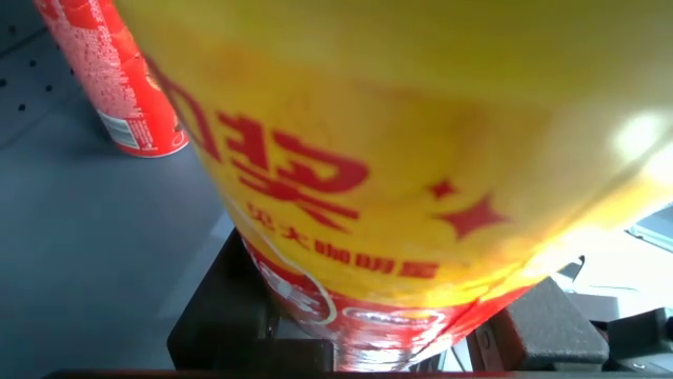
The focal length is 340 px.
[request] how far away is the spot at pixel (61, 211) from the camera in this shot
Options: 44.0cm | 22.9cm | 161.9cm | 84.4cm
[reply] 22.9cm
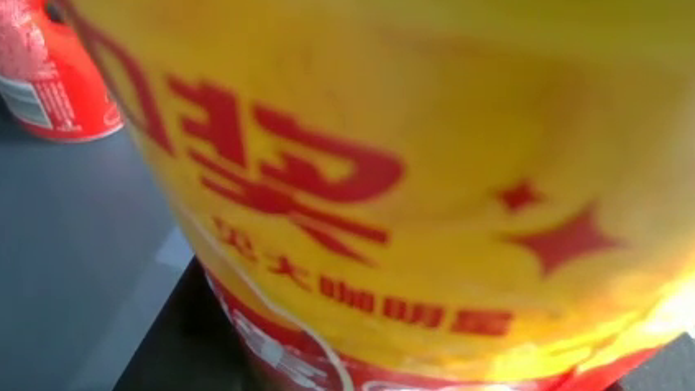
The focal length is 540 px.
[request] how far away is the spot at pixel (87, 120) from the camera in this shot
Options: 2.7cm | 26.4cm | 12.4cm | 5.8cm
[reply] 26.4cm
